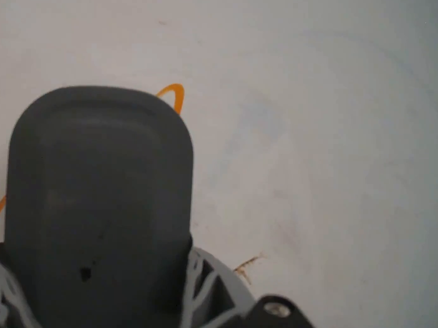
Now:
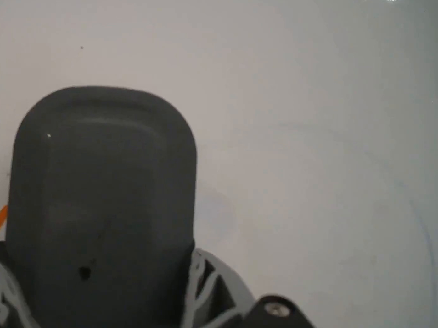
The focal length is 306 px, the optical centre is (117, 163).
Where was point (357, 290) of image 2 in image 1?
[396, 192]
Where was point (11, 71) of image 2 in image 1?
out of view
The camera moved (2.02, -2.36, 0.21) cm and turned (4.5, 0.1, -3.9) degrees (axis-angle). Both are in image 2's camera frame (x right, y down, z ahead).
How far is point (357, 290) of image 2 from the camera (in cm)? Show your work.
Same point in image 1: (396, 192)
Lens distortion: too large to triangulate
Depth by eye ~ 11.5 cm
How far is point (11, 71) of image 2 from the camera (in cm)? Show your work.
Same point in image 1: out of view, so can't triangulate
Depth by eye ~ 11.4 cm
